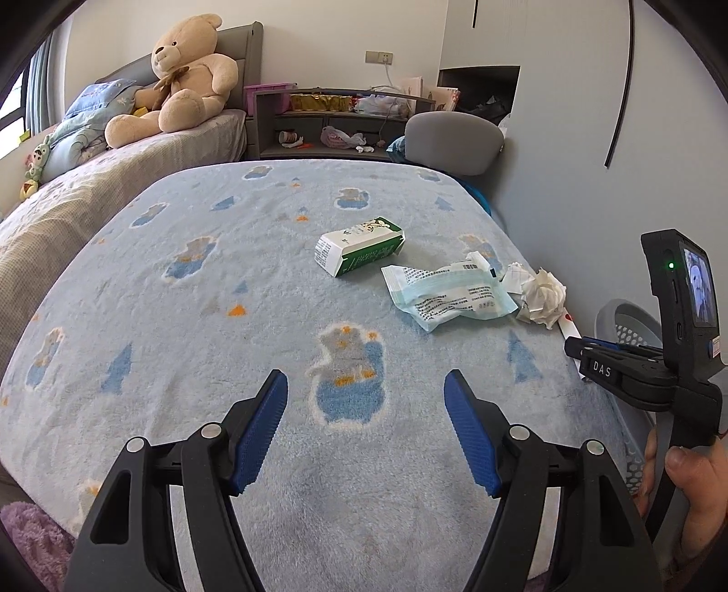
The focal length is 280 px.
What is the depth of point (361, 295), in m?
0.249
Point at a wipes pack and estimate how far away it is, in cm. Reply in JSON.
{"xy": [466, 288], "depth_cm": 22.4}
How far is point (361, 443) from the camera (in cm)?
15.6
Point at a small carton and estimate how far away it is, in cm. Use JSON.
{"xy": [342, 251], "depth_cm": 24.0}
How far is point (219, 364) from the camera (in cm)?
18.2
